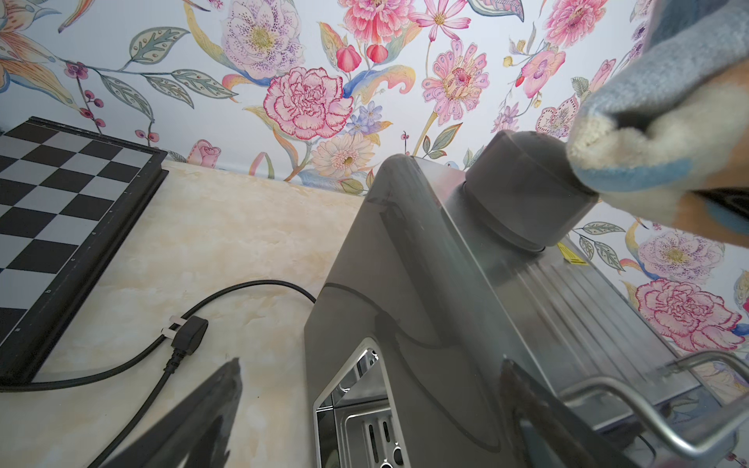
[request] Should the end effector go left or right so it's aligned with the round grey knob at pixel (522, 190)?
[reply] Right
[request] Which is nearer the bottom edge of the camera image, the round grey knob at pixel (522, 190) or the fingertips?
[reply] The fingertips
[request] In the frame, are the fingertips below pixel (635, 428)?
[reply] No
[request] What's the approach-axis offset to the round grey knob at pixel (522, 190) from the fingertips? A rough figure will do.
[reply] About 8 centimetres
